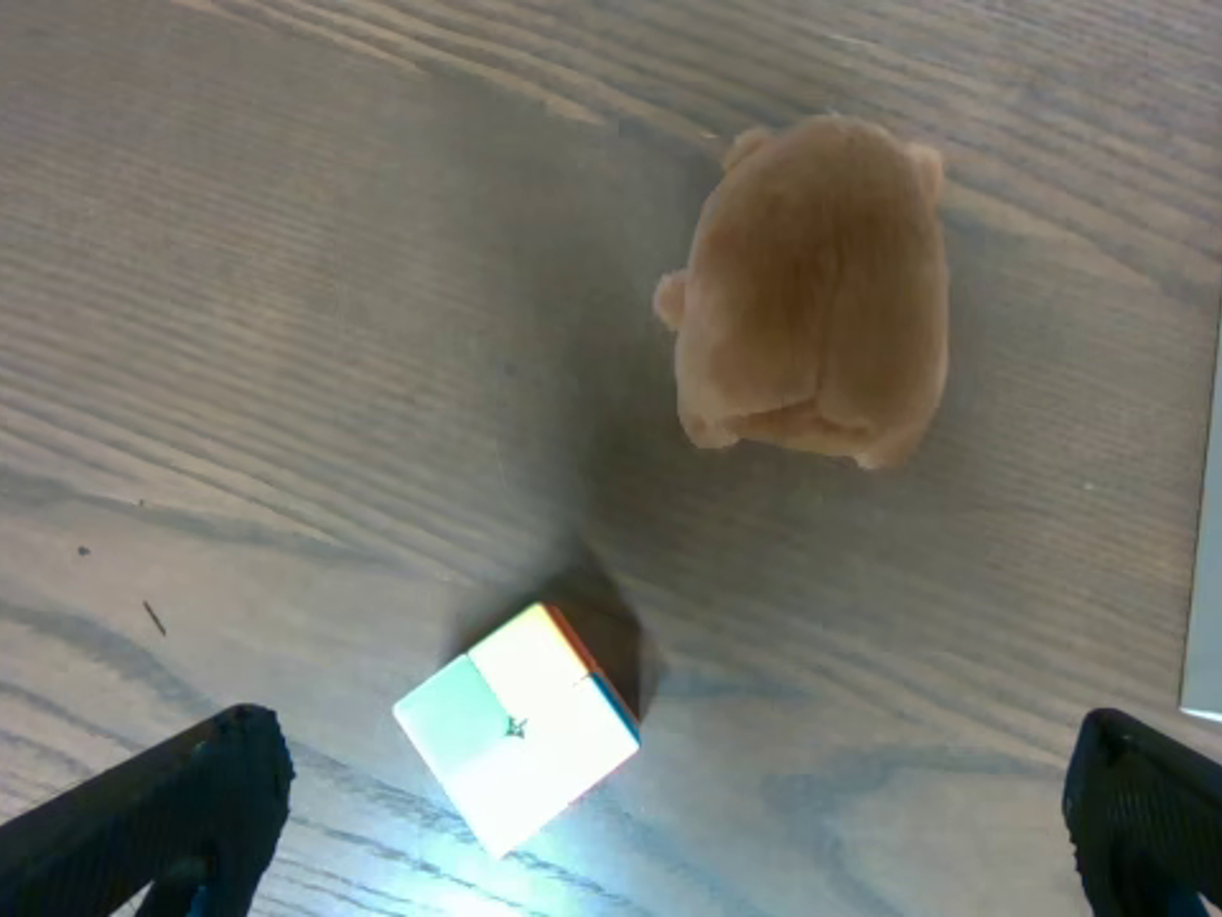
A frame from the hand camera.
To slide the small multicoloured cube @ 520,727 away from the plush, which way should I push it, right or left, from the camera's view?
Left

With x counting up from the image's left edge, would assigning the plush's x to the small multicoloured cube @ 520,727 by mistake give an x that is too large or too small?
Too large

